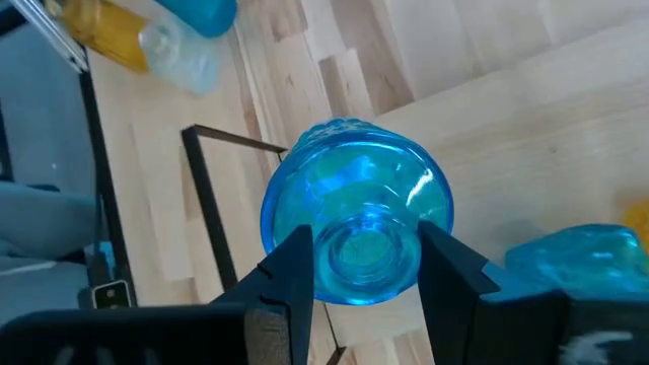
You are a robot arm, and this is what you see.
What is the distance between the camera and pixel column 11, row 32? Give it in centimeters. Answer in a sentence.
From the lens, pixel column 11, row 32 is about 50.9 centimeters away.

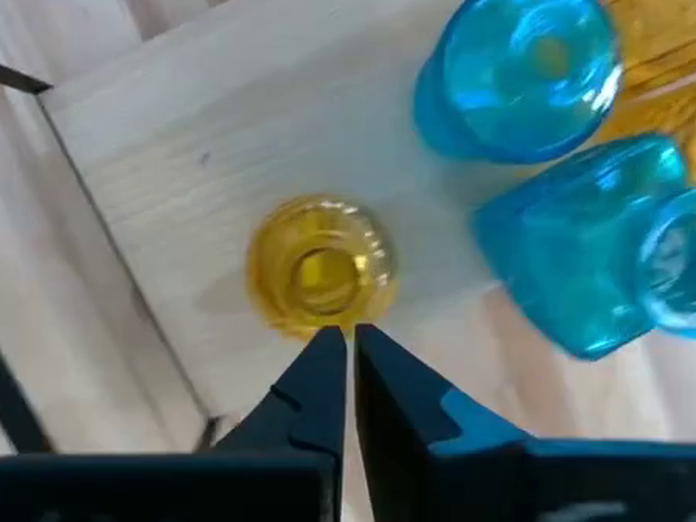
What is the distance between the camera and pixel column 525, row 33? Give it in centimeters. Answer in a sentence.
From the lens, pixel column 525, row 33 is about 17.8 centimeters away.

